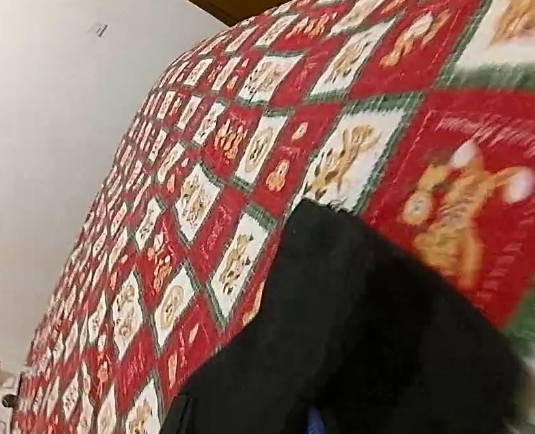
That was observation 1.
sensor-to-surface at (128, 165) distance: 1.2 meters.
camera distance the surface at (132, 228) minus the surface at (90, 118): -1.4 meters.
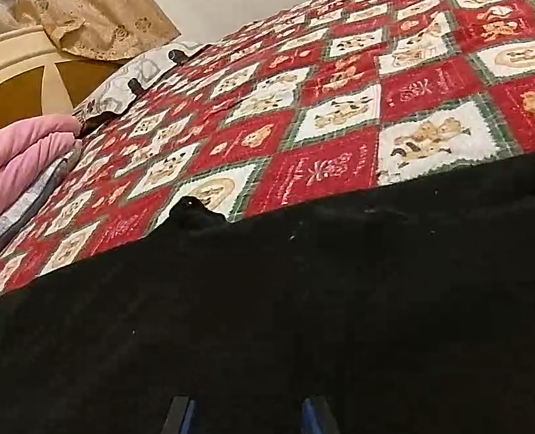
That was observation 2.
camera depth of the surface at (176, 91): 0.8 meters.
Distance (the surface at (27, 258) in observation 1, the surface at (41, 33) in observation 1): 1.4 meters.
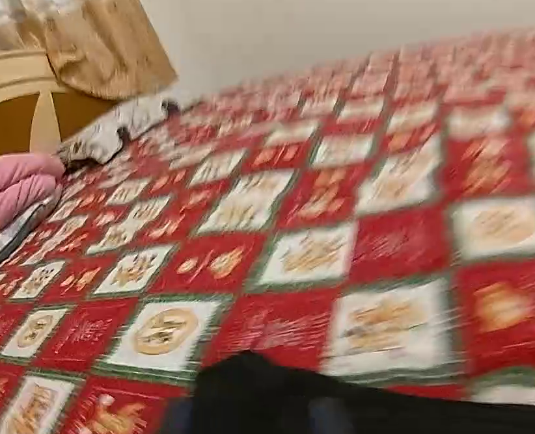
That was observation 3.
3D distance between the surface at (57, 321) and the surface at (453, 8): 2.3 meters.
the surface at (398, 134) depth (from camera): 0.5 meters.
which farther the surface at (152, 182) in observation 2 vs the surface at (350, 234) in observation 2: The surface at (152, 182) in observation 2.
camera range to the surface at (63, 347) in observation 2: 0.2 meters.
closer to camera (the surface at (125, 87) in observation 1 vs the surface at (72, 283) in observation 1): The surface at (72, 283) in observation 1.
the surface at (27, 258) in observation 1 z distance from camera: 2.1 meters.
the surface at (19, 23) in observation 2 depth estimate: 1.2 meters.
